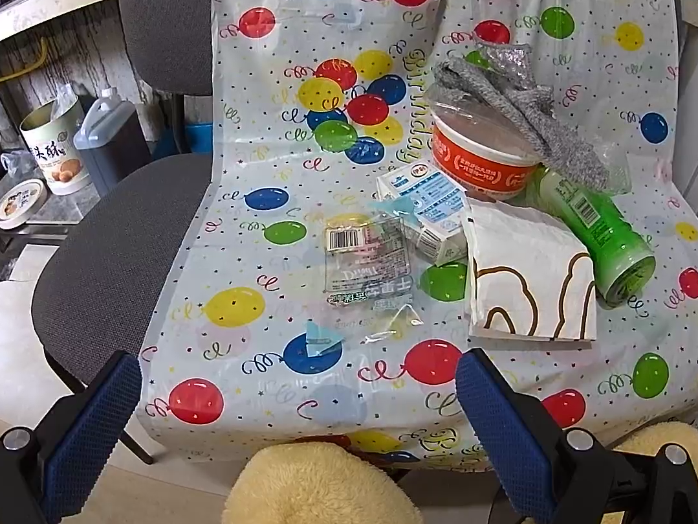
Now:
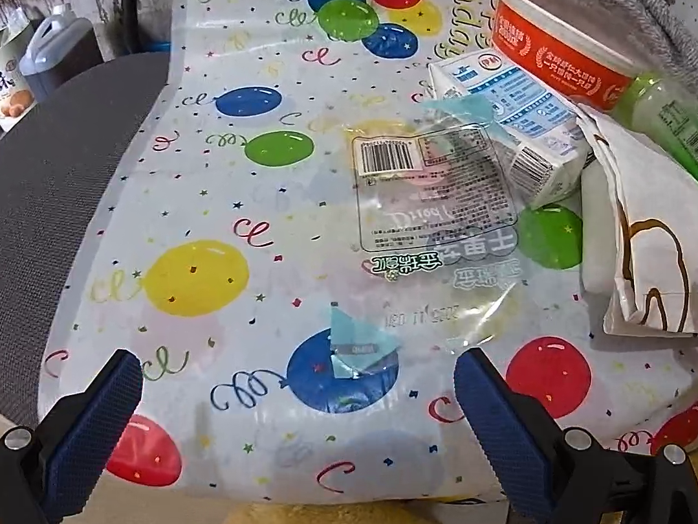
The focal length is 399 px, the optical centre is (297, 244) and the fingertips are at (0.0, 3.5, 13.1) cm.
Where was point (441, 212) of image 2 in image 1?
[371, 270]
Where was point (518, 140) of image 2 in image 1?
[423, 225]
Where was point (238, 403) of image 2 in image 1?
[256, 370]
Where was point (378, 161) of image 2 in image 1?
[339, 242]
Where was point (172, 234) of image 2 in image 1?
[221, 283]
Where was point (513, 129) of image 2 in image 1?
[424, 217]
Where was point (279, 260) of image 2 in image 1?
[282, 298]
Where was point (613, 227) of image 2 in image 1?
[471, 274]
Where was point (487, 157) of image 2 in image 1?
[402, 237]
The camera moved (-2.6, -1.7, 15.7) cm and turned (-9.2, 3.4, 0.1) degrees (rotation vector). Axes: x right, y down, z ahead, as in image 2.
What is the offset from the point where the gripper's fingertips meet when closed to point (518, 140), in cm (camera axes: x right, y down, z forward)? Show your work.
Same point in image 1: (423, 225)
Lens distortion: too large to triangulate
Estimated depth ~ 18.1 cm
Right of the camera ~ 11.6 cm
Down from the camera ~ -5.4 cm
Offset = (right, down, depth) - fingertips = (11.6, -5.4, 18.1) - (0.0, 3.5, 13.1) = (11.6, -8.9, 5.0) cm
Between the fingers? no
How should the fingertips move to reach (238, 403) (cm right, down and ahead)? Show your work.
Same point in image 1: (256, 370)
Lens distortion: small
Corrected for the turn = (256, 370) rotated by (9.2, -3.4, -0.1) degrees = (234, 303)
Parallax in y = 303 - 403 = -100 px
Pixels from centre = 303 - 244 = 59 px
Depth = (focal length * move down - pixels from centre * move ahead) / parallax = (399 * (-1.7) - 59 * 15.7) / (-100) = (-678.3 - 926.3) / (-100) = -1604.6 / (-100) = 16.0 cm
Right of the camera ~ -2.5 cm
Down from the camera ~ 6.8 cm
Offset = (right, down, depth) - fingertips = (-2.5, 6.8, 16.0) - (0.0, 3.5, 13.1) = (-2.5, 3.3, 2.9) cm
Between the fingers? no
